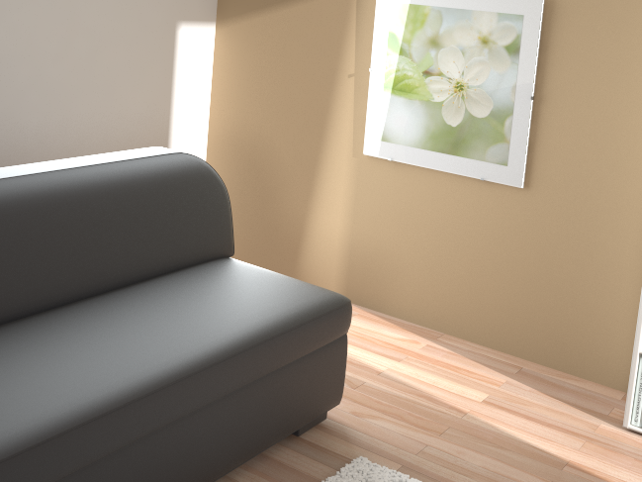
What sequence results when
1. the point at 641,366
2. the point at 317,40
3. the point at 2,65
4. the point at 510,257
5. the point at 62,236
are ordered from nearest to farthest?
1. the point at 62,236
2. the point at 641,366
3. the point at 2,65
4. the point at 510,257
5. the point at 317,40

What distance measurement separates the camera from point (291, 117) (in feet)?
14.4

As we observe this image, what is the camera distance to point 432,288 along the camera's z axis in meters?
4.10

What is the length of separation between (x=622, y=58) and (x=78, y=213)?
215 centimetres

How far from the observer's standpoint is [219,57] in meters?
4.59

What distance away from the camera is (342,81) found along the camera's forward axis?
13.7 ft

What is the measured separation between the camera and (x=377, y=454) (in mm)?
3054

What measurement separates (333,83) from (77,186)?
5.43 feet

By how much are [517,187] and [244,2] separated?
174cm

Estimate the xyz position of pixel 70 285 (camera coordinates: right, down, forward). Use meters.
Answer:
(-0.78, 0.13, 2.79)

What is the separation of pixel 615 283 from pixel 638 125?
66 cm

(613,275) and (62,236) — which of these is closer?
(62,236)

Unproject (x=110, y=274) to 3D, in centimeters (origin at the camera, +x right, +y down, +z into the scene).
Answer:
(-69, 10, 292)

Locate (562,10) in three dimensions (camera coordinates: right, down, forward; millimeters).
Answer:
(998, -943, 3475)

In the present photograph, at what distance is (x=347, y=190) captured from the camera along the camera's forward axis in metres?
4.27

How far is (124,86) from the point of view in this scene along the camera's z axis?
4.15 meters

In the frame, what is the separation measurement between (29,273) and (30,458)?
30.2 inches

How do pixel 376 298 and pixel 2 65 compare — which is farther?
pixel 376 298

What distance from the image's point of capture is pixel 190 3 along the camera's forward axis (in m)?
4.37

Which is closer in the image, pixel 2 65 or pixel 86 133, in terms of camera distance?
pixel 2 65

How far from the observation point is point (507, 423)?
10.9ft

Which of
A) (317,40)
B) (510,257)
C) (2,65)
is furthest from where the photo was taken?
(317,40)

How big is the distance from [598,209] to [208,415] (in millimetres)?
1850
